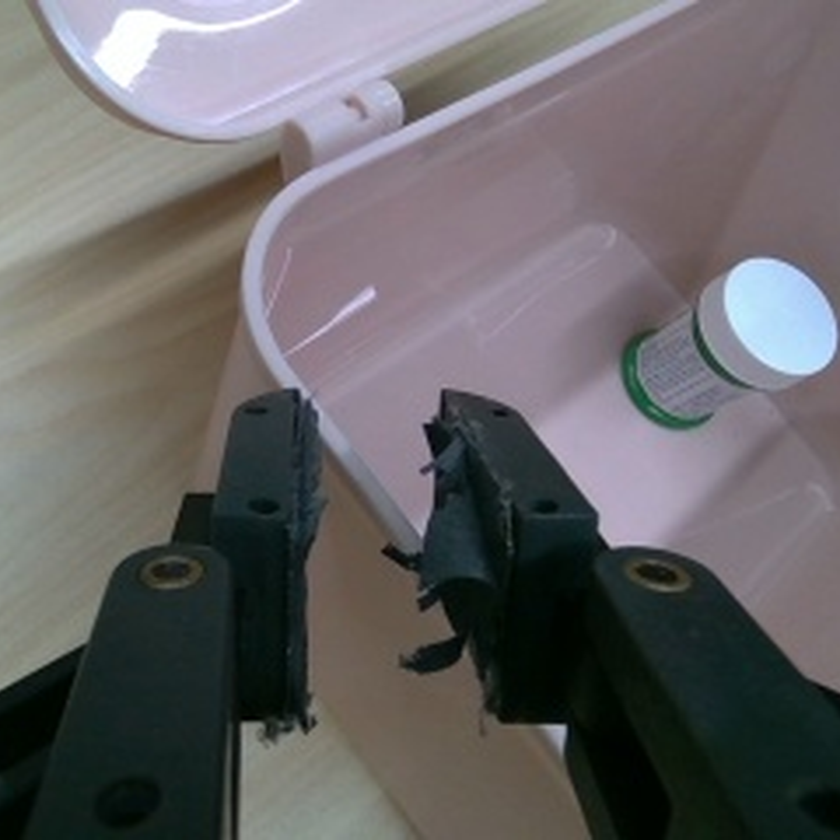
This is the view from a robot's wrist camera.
- the small bottle seen at (754,341) how wide
Report lengths in centimeters. Tell me briefly.
- Best guess: 3.2 centimeters.
- what depth is the small bottle seen at (754,341) at
Report lengths in centimeters. Tell me briefly.
- About 22.6 centimeters from the camera.
- How long would a straight line from the lid seen at (208,68) to the small bottle seen at (754,341) be? Report lengths in centimeters. Tell me briefly.
- Roughly 17.6 centimeters in a straight line.
